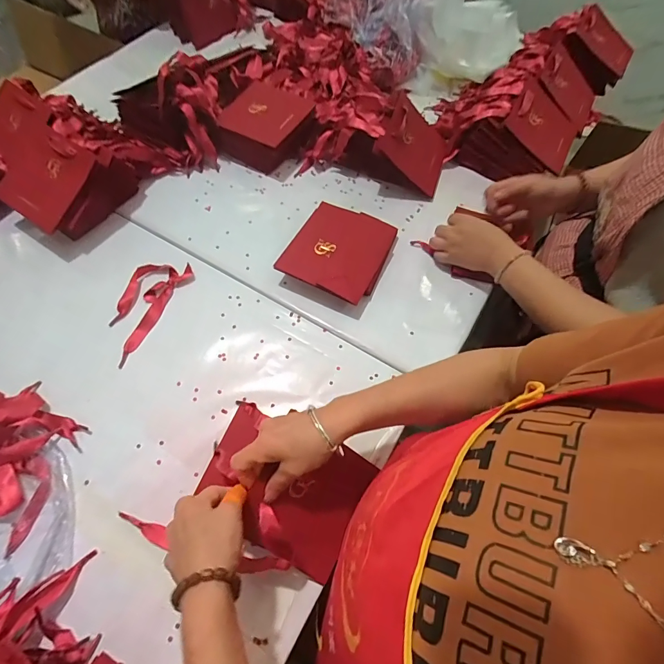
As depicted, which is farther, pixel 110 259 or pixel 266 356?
pixel 110 259

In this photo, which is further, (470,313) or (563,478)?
(470,313)

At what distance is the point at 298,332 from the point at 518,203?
40.5 centimetres

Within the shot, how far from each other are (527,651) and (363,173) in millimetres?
711

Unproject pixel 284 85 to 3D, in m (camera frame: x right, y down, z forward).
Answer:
(-0.096, -0.494, 0.754)

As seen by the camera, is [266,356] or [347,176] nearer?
[266,356]

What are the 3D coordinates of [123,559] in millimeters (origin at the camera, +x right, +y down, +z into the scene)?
(-239, 260, 431)

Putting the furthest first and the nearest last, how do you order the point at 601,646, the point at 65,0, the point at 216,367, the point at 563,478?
the point at 65,0 → the point at 216,367 → the point at 563,478 → the point at 601,646

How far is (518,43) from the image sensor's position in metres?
0.892

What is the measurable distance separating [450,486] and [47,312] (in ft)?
2.056

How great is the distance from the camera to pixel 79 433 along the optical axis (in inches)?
19.16

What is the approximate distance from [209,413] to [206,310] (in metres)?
0.165

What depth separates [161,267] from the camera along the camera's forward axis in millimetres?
597

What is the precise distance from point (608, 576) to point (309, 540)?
1.056ft

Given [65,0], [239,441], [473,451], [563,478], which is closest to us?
[563,478]

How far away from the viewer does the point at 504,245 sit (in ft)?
1.766

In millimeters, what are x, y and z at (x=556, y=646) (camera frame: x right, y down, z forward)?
(85, 119, 142)

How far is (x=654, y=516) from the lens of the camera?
0.497 feet

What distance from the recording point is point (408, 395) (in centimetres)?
37.7

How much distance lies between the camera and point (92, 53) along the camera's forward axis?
3.659ft

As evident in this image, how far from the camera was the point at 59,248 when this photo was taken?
63.1 cm

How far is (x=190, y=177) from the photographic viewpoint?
0.705 m

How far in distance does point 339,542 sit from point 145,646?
0.741ft
